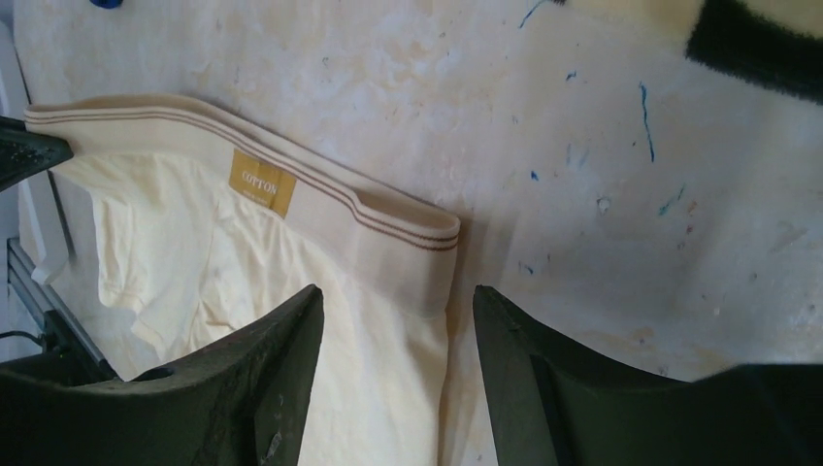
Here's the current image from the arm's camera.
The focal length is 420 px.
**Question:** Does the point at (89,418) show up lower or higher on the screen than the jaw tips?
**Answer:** lower

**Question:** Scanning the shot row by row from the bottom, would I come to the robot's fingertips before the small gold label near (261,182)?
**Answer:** yes

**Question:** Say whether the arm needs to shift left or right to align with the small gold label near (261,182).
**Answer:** left

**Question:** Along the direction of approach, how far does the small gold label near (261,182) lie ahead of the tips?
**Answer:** 94 millimetres

